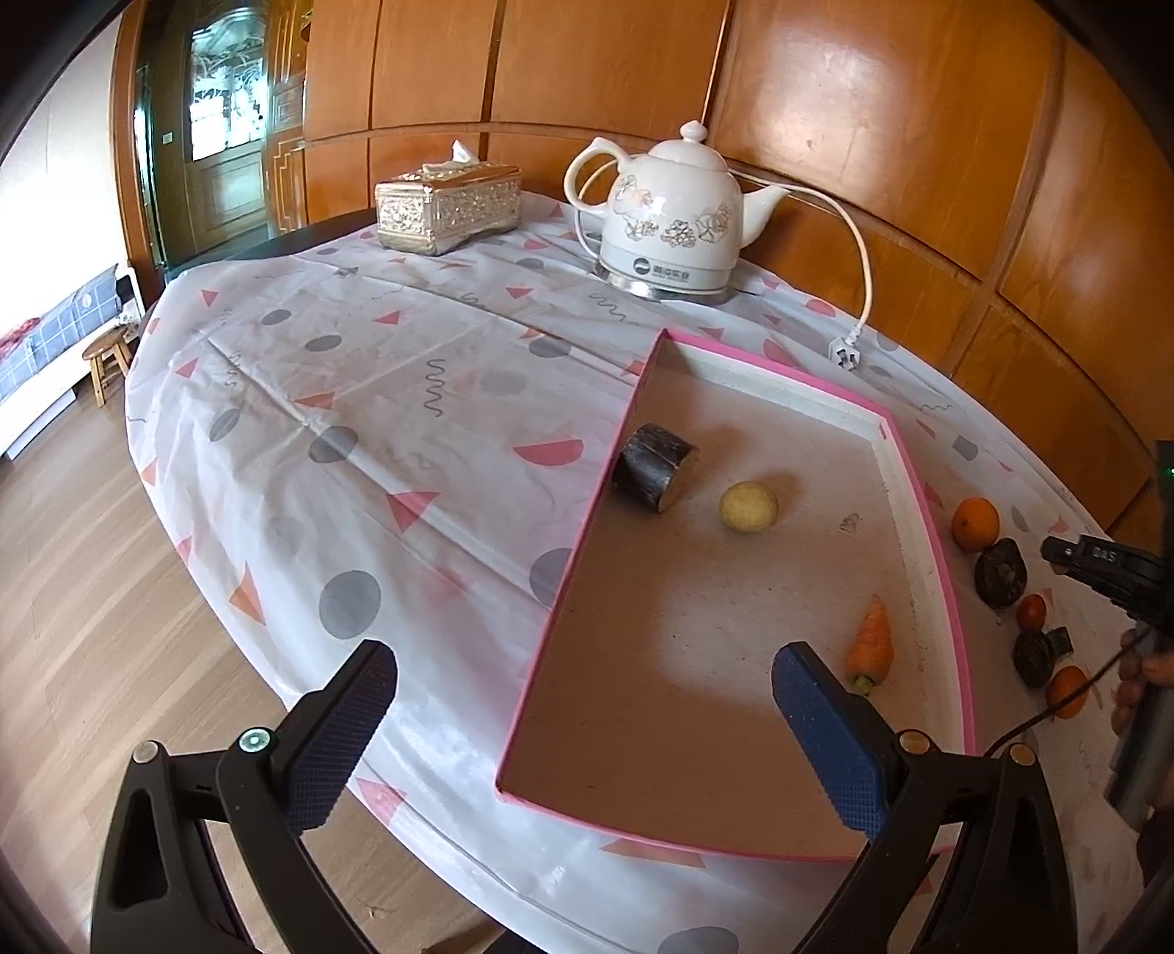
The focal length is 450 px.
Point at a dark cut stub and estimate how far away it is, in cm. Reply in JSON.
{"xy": [654, 476], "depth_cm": 20.4}
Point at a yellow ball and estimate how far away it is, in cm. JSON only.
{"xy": [745, 508], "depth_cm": 20.7}
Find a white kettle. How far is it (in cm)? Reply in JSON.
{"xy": [672, 221], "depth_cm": 35.7}
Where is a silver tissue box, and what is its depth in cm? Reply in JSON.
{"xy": [448, 204], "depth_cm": 42.5}
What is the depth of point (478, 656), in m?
0.162
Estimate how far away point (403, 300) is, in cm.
36.4
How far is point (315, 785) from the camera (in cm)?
6.1
